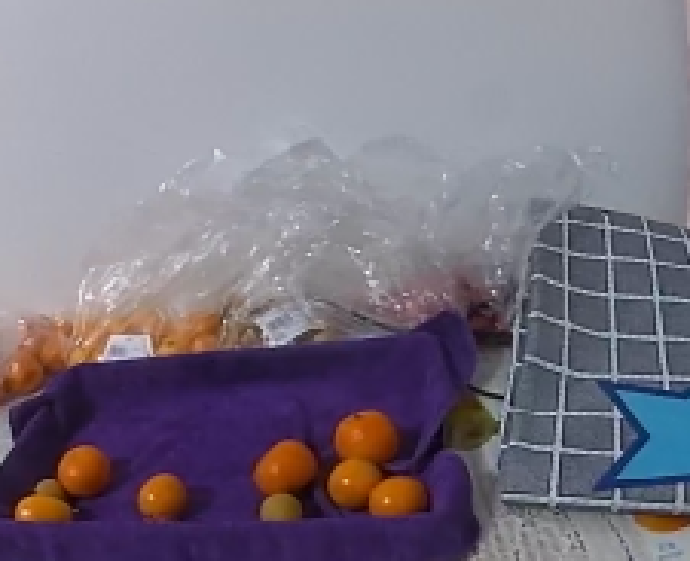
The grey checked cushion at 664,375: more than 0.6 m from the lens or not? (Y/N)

N

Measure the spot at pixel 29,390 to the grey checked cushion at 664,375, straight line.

around 0.584 m

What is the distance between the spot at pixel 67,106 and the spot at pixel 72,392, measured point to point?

around 0.300 m

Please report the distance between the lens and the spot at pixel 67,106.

around 0.610 m

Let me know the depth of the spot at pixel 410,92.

around 0.632 m

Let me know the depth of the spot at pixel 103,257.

around 0.624 m

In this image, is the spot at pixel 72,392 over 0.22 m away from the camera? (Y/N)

Y

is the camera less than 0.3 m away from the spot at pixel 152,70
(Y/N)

N

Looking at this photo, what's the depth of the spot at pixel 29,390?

around 0.590 m

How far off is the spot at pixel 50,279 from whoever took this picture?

around 0.675 m

